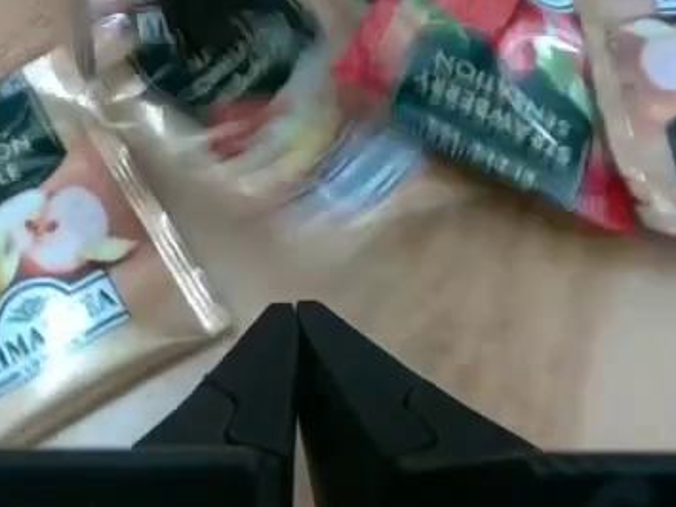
In this photo, does pixel (73, 130) lie less than 6 centimetres from the point the shot was taken from? (Y/N) -> N
Work out how far pixel (349, 12) is from the camera's viewpoint. I need it in centimeters. -> 15.0 centimetres
Find the distance between pixel (259, 267) and the camera. I need it in centimeters. -> 14.7 centimetres
What's the camera depth reading for pixel (126, 113)? I need it in centimeters. -> 14.5 centimetres
Could you estimate how far pixel (73, 288) is from the camera? I need it in centimeters. -> 13.4 centimetres
